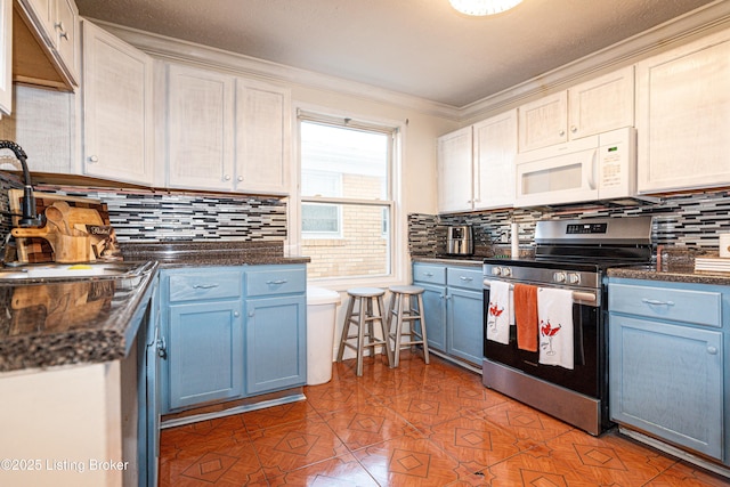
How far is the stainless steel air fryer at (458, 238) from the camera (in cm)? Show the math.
Opposite edges: (460, 225), (460, 256)
True span ≈ 28.2 cm
Apparent span = 256 − 225 = 31 px
Focal length ≈ 370 px
Distance from the camera = focal length × true span ÷ apparent span = 370 × 28.2 ÷ 31 = 336.6 cm
